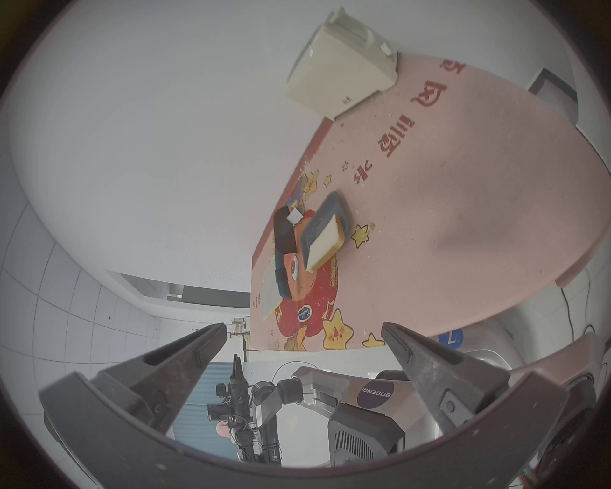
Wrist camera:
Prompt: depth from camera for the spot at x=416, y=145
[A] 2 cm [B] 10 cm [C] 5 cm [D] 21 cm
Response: D

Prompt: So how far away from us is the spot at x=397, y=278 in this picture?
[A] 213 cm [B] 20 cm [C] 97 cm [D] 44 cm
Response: B

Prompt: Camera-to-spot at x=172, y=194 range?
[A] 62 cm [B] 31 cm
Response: A

